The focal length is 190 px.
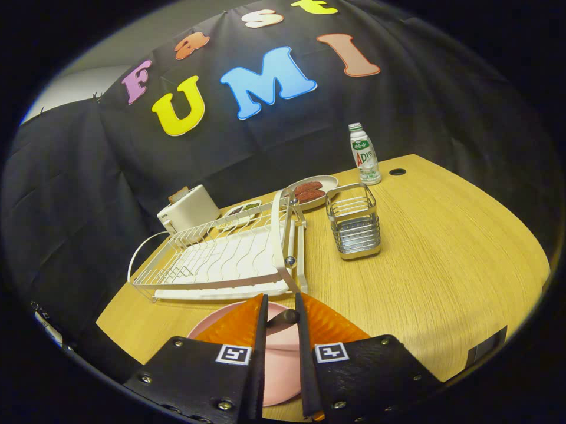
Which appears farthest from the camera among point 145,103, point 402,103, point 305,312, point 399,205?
point 145,103

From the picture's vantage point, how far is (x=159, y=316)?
0.291 m

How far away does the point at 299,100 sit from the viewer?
59.8 centimetres

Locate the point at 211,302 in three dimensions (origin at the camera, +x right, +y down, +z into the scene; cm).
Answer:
(-12.9, 18.8, 29.7)

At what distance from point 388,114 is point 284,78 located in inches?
16.46

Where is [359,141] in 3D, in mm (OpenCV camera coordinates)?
(199, -216, 448)

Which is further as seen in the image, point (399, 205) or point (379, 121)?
point (379, 121)

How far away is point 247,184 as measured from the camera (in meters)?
0.800

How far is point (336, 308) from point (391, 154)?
69.4cm

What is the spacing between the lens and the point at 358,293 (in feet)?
0.705

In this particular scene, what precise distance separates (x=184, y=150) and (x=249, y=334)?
89.0cm

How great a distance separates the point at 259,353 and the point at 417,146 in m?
0.871

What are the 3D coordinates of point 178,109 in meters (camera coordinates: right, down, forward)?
(-0.463, -0.534, 0.657)

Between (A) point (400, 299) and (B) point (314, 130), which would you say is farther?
(B) point (314, 130)

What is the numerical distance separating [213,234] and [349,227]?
468 millimetres

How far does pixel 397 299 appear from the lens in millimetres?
177

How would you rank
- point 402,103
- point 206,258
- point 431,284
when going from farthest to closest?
point 402,103 > point 206,258 > point 431,284

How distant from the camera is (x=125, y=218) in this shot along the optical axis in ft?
2.741

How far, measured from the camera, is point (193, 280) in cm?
37.8

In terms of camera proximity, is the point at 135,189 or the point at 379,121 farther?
the point at 135,189

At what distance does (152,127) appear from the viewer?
70.2 cm

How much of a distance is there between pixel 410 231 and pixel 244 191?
0.675 meters

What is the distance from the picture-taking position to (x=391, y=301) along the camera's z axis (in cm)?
17.8
